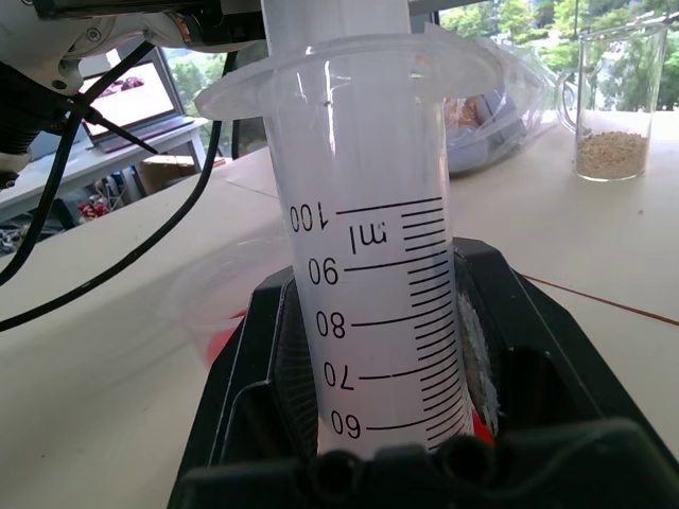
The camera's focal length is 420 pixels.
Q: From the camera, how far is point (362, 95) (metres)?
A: Approximately 0.071 m.
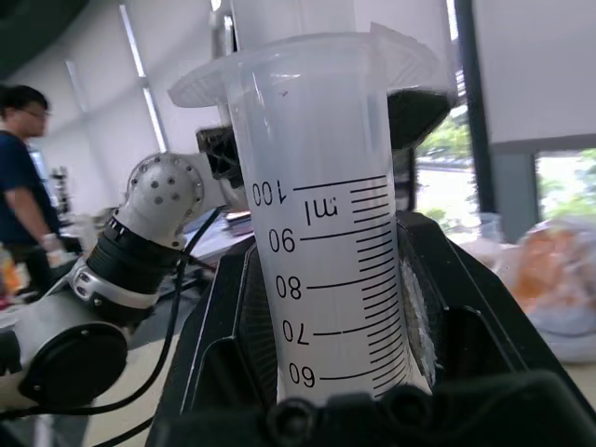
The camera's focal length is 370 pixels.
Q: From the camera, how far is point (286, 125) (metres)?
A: Approximately 0.075 m.
